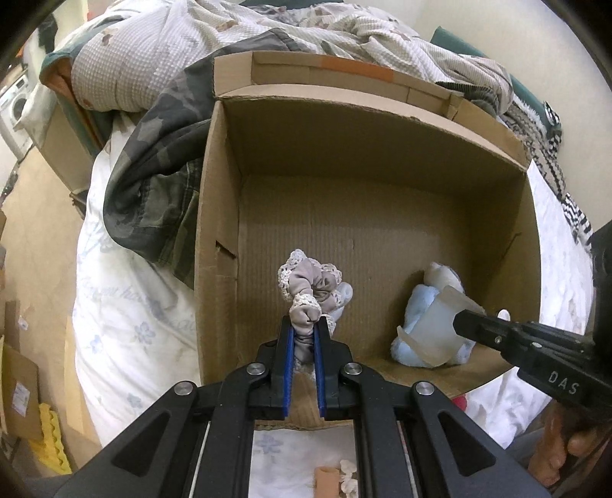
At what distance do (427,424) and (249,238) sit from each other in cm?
19.0

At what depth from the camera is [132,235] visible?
161 millimetres

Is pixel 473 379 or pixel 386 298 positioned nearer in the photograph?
pixel 473 379

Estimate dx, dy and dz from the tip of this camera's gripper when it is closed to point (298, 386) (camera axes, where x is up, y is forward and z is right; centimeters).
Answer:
(-5.2, 1.6, -0.3)

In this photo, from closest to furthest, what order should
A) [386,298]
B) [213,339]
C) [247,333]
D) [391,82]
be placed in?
[213,339]
[247,333]
[386,298]
[391,82]

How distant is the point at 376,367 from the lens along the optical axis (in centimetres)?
18.1

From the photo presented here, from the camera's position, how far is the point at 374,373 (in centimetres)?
7.7

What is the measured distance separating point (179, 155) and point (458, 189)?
0.301m

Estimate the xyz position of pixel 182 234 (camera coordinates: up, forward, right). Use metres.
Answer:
(0.022, 0.178, -0.101)

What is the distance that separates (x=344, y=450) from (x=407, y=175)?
270 mm

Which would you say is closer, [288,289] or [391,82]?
[288,289]

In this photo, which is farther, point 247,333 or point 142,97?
point 142,97

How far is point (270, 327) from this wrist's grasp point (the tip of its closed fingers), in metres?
0.076

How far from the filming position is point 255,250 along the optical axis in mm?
206

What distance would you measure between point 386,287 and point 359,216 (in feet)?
0.241

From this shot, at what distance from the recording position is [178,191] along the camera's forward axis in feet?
0.581

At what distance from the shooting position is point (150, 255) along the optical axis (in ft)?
0.589

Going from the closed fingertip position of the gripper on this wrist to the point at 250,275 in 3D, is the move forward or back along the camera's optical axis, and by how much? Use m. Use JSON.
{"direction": "forward", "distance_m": 0.072}

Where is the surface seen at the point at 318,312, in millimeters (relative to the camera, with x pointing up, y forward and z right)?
(-25, 111, 7)

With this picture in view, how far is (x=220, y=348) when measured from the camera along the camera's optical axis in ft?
0.423

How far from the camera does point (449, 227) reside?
0.776 ft

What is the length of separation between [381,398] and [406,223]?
0.667 ft

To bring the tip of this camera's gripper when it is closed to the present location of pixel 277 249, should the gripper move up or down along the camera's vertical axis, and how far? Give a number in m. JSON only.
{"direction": "up", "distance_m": 0.044}

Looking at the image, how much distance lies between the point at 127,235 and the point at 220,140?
0.390 feet

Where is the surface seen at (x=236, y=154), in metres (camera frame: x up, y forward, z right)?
(0.084, 0.169, -0.053)

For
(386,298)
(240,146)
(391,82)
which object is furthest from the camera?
(391,82)

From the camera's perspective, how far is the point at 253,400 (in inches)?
2.71
